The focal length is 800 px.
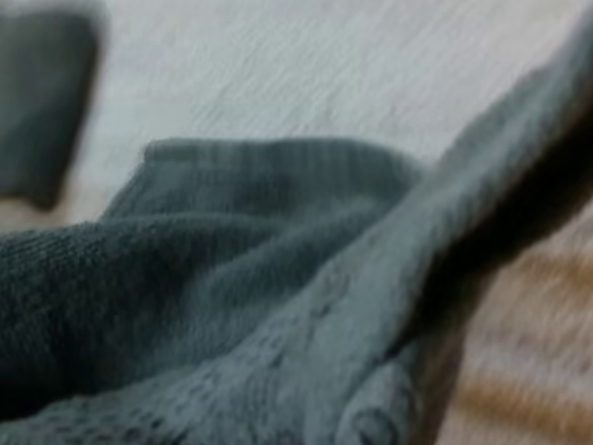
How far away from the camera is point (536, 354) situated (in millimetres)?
346

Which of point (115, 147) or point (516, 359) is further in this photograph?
point (115, 147)

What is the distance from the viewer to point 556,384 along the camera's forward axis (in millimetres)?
339

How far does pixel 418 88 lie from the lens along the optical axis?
403 millimetres

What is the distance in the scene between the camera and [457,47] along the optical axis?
1.312 feet

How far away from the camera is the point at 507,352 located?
1.155 feet

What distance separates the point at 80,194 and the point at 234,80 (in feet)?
0.39

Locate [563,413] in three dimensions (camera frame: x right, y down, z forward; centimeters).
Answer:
(11.1, 8.0, 33.5)

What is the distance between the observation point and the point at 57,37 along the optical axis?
51.3cm

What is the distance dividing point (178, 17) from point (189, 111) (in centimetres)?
6.4

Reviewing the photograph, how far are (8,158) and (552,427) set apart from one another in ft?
1.17

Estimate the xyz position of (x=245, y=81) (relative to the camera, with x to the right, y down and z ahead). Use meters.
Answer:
(-0.028, -0.078, 0.452)

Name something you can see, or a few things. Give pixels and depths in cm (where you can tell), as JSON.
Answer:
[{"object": "folded towel", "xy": [4, 99], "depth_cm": 52.0}, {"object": "cloth", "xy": [156, 333]}]

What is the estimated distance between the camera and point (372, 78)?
16.39 inches

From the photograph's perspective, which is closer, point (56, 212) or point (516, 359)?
point (516, 359)

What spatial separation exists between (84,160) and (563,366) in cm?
30.0

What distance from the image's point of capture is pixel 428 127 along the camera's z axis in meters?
0.39
